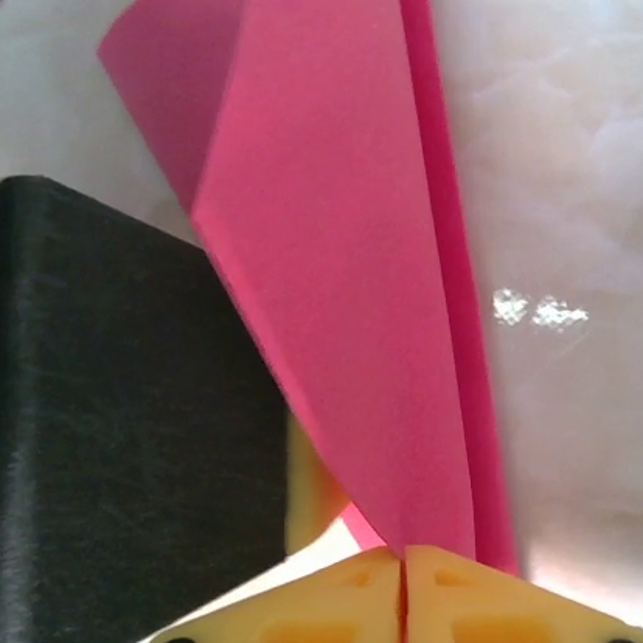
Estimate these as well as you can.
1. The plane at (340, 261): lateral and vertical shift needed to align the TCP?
1.0 centimeters to the left; 4.3 centimeters up
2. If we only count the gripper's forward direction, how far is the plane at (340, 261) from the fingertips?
2.2 centimeters
